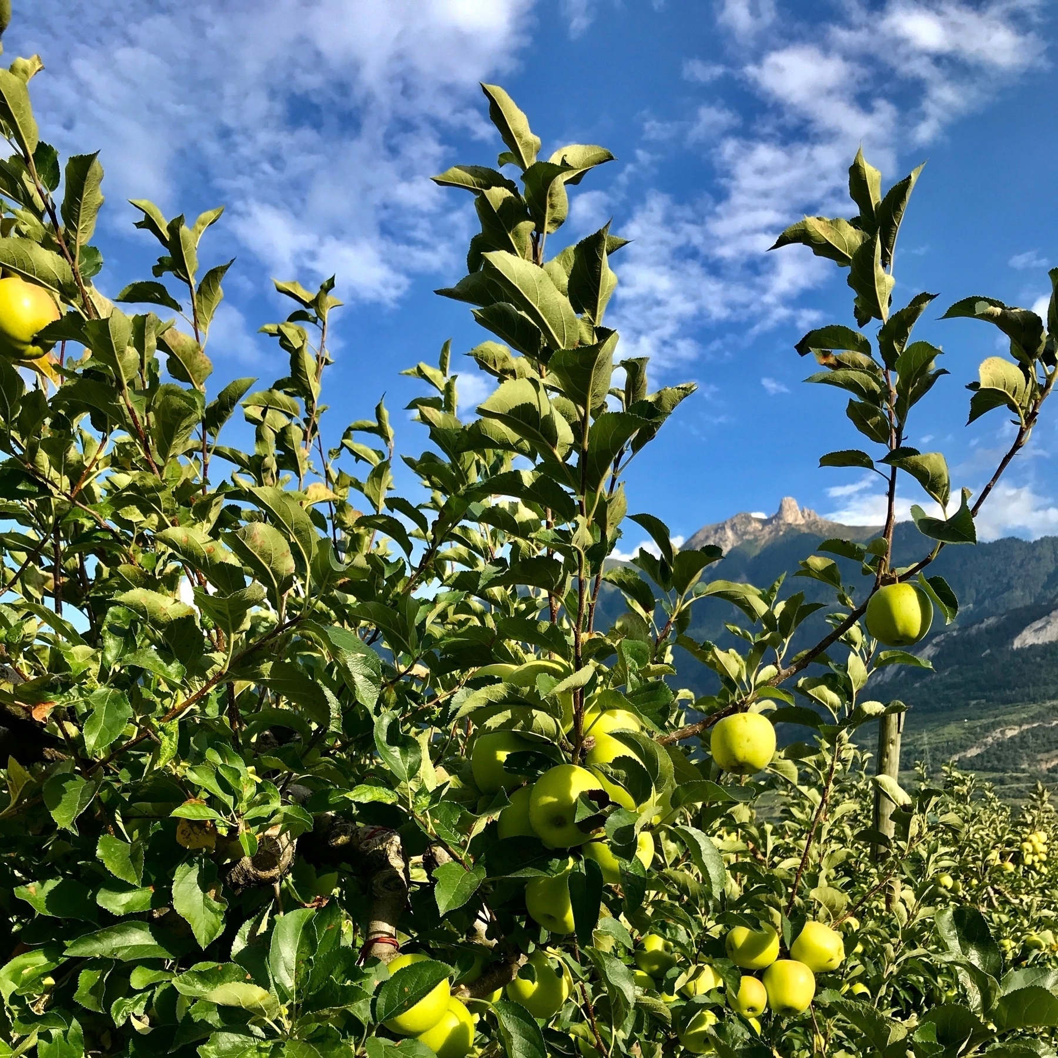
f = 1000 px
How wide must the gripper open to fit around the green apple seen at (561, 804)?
around 6.6 cm
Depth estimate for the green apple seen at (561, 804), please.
around 78.8 cm
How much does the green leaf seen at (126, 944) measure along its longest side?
around 9.5 cm
